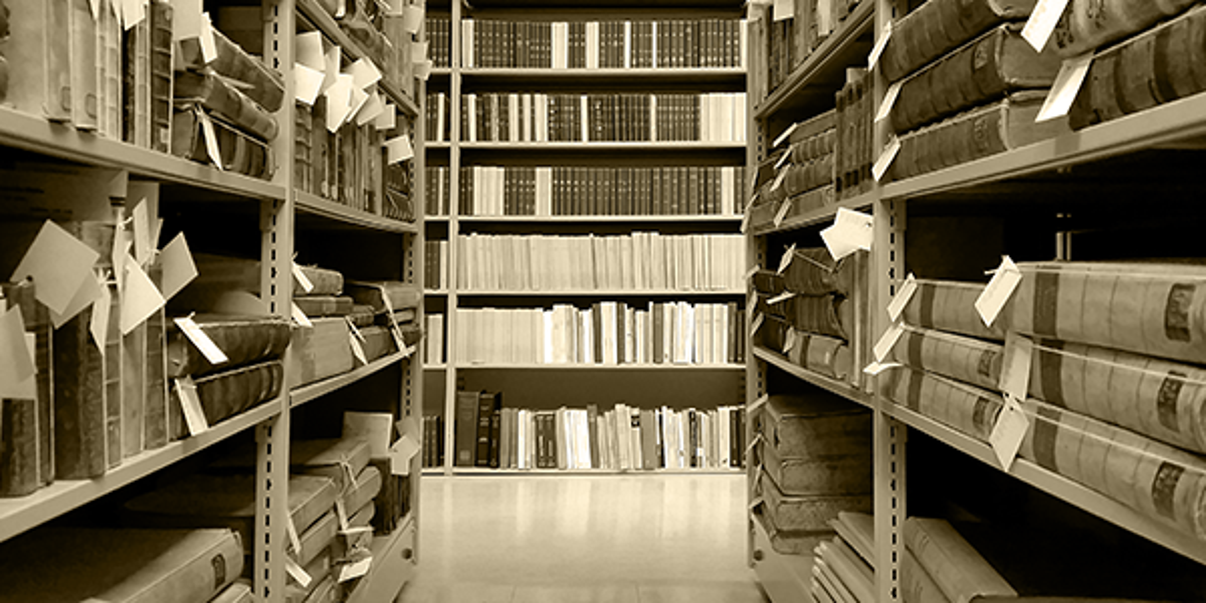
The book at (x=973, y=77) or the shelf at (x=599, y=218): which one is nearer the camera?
the book
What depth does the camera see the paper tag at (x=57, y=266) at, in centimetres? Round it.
183 cm
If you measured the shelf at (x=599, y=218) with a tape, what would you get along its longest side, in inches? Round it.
39 in
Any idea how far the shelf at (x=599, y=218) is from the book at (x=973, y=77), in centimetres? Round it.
262 cm
